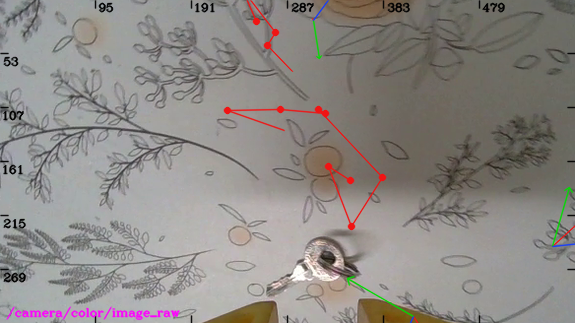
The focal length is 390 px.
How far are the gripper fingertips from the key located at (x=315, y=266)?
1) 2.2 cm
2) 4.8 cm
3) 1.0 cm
2) 4.8 cm

